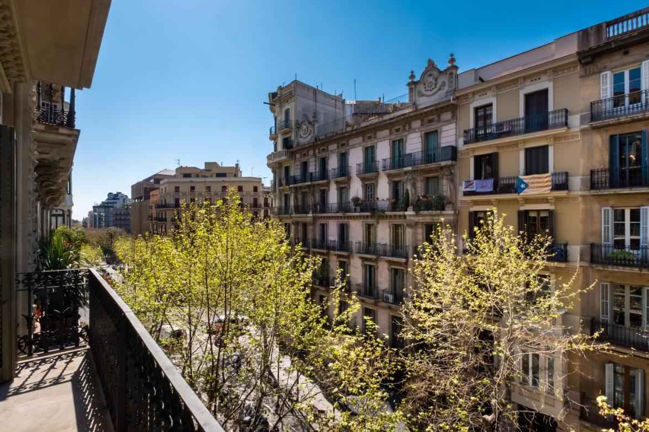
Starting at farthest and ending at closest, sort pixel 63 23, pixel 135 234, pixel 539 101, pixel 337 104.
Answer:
pixel 135 234 → pixel 337 104 → pixel 539 101 → pixel 63 23

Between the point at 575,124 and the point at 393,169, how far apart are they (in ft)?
29.2

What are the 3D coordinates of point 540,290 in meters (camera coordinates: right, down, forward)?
(9.02, 3.12, 13.72)

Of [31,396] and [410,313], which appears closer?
[31,396]

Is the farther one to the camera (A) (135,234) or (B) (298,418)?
(A) (135,234)

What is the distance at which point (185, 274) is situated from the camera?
413 inches

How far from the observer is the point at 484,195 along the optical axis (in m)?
15.8

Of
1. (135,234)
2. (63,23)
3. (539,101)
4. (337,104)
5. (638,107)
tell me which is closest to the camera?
(63,23)

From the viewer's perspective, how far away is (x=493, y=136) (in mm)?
15733

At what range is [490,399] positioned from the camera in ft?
32.7

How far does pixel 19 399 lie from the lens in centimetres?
415

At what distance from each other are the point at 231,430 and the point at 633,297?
1486cm

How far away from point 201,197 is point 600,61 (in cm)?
4535

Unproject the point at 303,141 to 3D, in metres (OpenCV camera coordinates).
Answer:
(-1.67, -6.01, 26.80)

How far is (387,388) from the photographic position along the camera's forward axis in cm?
1807

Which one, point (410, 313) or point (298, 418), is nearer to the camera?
point (298, 418)

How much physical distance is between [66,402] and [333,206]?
20.9 m

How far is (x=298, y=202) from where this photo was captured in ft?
90.8

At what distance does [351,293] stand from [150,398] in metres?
19.0

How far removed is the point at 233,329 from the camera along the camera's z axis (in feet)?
34.4

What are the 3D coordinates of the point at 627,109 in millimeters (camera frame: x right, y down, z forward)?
(11369, -4000, 12336)

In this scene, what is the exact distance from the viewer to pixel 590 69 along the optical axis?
43.6 feet

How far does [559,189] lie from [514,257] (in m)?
4.07
